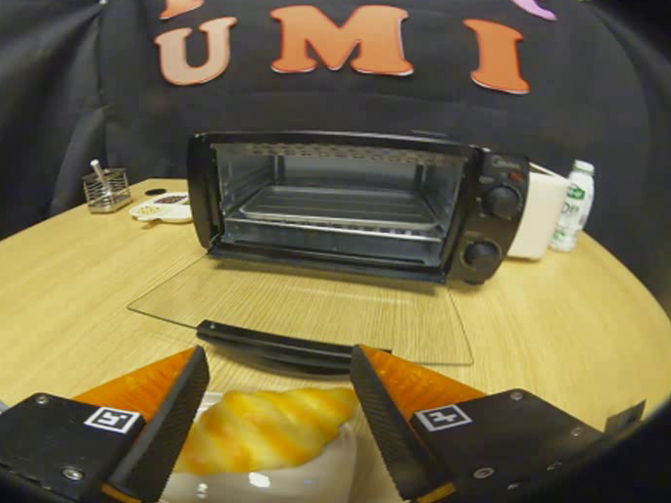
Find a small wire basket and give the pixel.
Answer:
(106,190)

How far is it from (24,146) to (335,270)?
113.0 cm

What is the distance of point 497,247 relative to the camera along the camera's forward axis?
12.14 inches

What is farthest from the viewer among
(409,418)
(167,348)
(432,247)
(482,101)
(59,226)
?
(482,101)

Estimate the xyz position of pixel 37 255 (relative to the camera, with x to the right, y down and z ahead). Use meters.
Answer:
(-0.510, 0.015, 0.378)

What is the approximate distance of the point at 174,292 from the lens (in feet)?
1.090

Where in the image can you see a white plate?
(272, 488)

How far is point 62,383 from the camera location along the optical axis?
176mm

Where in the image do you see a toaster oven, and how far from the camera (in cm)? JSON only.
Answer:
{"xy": [359, 205], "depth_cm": 43.5}

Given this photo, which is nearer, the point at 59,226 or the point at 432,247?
the point at 432,247

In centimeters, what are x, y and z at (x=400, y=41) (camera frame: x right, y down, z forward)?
(20.0, -62.0, 65.6)

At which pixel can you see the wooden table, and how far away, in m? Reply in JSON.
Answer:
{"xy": [57, 297], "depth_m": 0.286}

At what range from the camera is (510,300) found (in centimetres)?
35.0

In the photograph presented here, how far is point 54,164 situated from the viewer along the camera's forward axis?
0.775 m

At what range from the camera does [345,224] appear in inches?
14.63

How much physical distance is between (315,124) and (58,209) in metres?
0.986

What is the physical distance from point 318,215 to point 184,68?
863 millimetres

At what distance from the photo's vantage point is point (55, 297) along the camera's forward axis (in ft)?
0.942

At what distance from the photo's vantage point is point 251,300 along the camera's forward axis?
1.084 ft

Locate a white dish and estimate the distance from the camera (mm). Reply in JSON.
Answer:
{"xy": [164, 209], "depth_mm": 561}

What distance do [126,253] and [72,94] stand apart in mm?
955

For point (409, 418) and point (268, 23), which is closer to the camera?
point (409, 418)

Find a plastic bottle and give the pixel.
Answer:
[572, 205]
